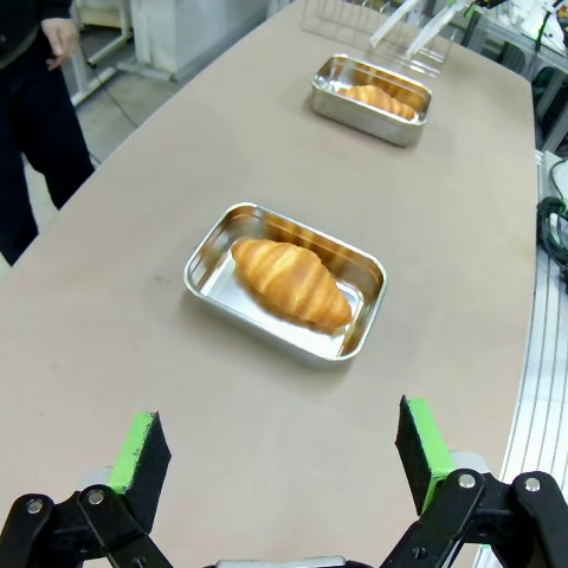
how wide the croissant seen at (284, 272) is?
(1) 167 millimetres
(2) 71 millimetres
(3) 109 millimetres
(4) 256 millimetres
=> (2)
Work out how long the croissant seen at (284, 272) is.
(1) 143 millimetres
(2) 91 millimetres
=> (1)
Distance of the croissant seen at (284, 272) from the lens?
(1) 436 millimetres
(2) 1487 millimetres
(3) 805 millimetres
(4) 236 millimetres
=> (1)
